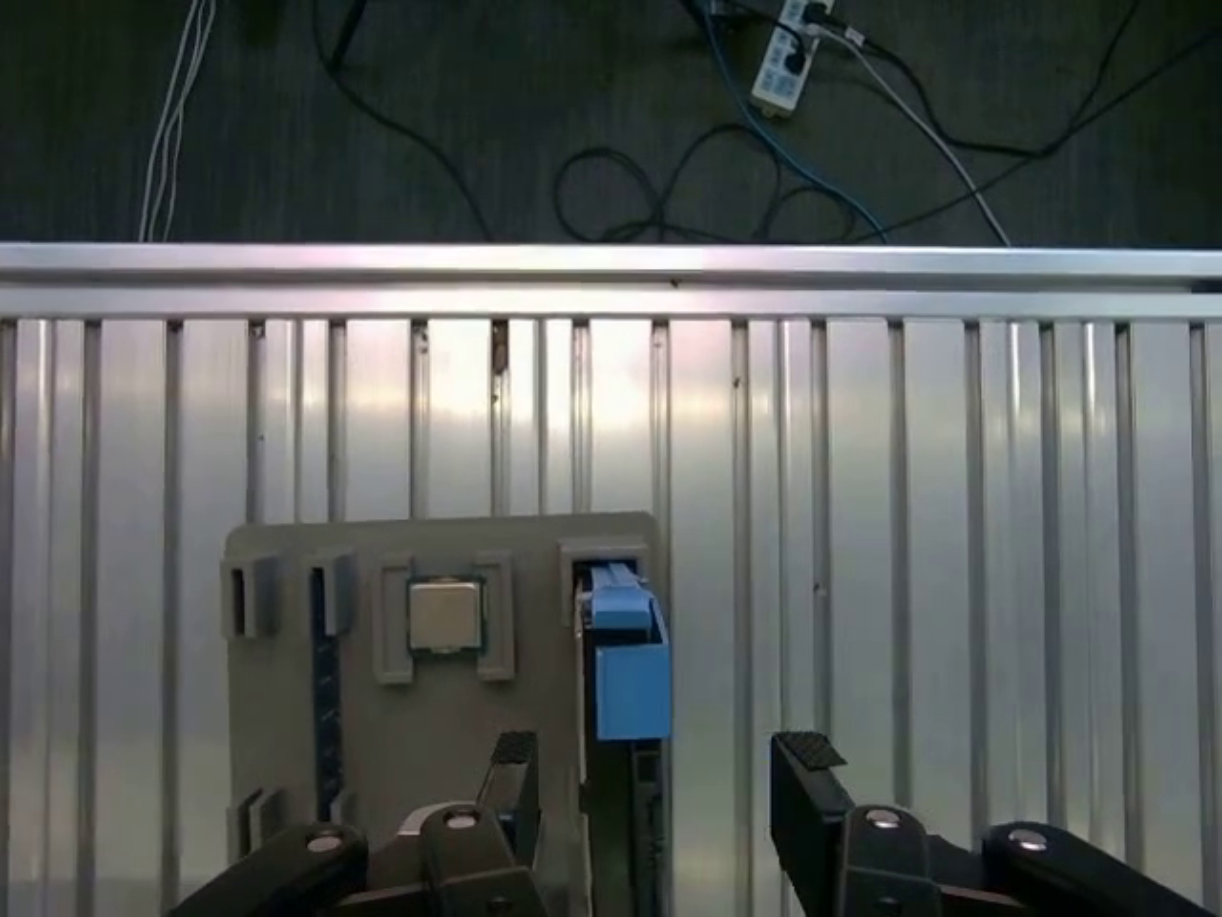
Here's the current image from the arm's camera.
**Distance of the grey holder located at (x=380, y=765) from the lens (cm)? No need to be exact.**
I'd say 36 centimetres.

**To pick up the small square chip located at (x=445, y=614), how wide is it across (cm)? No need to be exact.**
3 centimetres

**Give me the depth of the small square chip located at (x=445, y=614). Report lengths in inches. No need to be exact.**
Looks like 14 inches.

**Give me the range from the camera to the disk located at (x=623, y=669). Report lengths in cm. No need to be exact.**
The disk located at (x=623, y=669) sits about 21 centimetres away.

